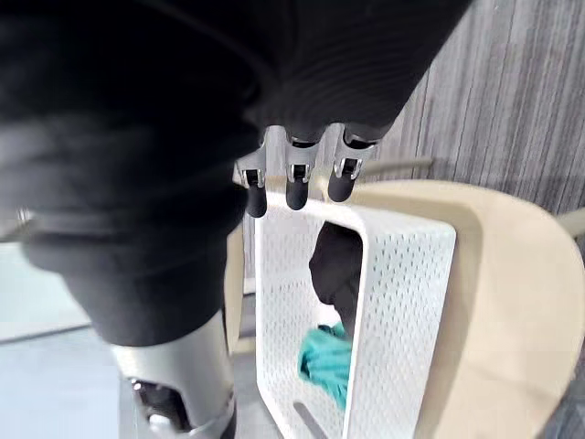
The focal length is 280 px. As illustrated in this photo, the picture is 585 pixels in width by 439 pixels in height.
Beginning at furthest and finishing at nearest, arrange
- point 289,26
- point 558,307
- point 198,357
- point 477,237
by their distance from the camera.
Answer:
point 477,237 → point 558,307 → point 198,357 → point 289,26

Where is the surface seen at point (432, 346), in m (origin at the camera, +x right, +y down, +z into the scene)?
(0.171, 0.132, 0.321)

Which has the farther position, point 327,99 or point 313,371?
point 313,371

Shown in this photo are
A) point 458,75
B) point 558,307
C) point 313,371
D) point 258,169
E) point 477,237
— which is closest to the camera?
point 258,169

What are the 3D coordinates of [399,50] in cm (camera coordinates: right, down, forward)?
(2.5, -4.0, 6.1)

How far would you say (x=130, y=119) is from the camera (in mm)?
42

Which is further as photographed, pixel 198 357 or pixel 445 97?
pixel 445 97

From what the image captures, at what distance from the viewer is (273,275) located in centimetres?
46.6

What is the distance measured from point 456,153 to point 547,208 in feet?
0.739

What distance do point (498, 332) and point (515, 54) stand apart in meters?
0.583

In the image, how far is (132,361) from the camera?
0.066m

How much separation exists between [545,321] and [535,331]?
1.5 cm

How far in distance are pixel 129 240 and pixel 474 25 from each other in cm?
84.0

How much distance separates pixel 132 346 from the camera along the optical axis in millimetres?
63

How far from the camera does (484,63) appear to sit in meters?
0.595

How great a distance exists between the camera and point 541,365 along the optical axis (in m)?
0.249

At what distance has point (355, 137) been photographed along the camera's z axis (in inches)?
4.76

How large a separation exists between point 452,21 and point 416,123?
2.671 ft

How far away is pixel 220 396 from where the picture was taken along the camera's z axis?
78mm

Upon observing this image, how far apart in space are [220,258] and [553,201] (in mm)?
706

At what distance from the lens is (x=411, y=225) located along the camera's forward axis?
10.96 inches

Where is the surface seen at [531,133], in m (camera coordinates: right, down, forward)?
(0.487, -0.196, 0.543)

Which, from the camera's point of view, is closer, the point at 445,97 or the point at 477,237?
the point at 477,237
